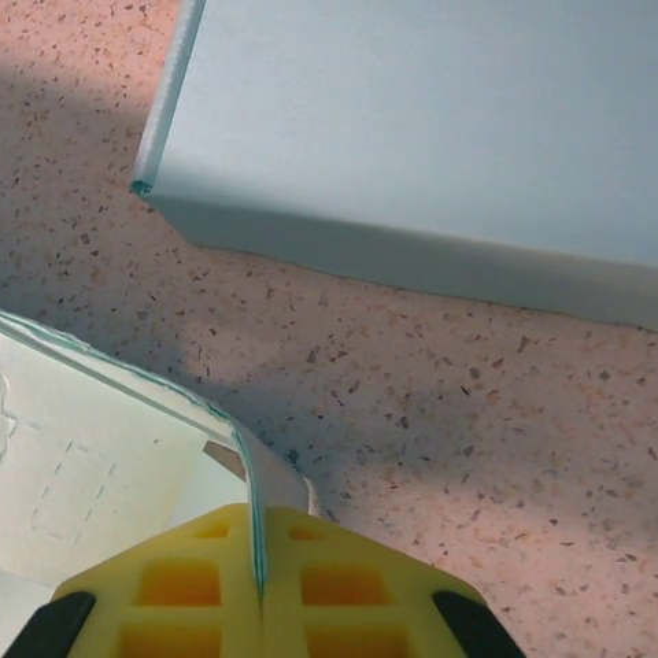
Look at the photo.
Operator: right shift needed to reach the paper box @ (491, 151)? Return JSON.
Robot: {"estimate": true}
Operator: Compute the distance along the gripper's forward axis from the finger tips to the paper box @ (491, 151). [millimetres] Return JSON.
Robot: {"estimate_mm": 61}
